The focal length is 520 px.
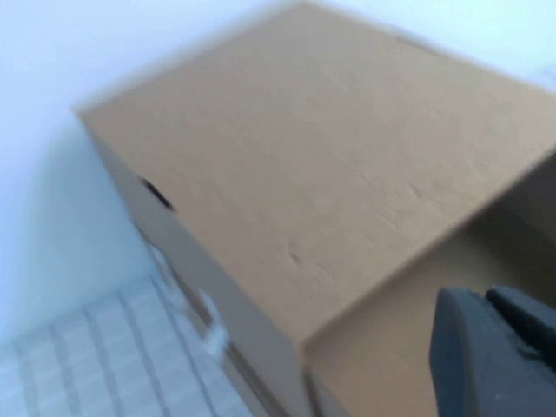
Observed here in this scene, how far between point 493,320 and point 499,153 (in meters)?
0.24

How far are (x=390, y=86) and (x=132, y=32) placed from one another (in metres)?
0.22

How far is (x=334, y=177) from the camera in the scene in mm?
317

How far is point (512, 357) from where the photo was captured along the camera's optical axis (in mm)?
87

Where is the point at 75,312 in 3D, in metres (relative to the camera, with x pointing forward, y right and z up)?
(0.583, -0.217, -0.107)

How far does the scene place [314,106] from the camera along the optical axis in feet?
1.22

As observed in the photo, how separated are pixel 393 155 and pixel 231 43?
0.21m

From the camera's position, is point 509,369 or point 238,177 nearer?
point 509,369

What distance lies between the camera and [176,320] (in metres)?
0.55

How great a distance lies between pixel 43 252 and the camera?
0.52 metres

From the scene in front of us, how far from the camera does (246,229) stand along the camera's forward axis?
0.983 feet

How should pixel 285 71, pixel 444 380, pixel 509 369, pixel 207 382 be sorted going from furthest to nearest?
pixel 207 382 > pixel 285 71 > pixel 444 380 > pixel 509 369

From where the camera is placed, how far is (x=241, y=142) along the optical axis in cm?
35.5

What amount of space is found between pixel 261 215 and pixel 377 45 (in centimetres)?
19.2

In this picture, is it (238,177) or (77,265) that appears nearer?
(238,177)

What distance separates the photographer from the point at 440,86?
36.3cm

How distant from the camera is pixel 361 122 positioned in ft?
1.15

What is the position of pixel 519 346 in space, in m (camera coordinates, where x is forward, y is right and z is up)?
(0.091, 0.042, -0.022)

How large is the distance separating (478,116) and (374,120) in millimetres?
64

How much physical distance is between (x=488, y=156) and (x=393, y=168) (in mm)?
54

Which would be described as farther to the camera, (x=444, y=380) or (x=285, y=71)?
(x=285, y=71)

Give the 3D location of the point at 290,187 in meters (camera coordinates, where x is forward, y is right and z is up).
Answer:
(0.318, 0.011, 0.017)

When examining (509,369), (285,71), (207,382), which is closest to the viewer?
(509,369)
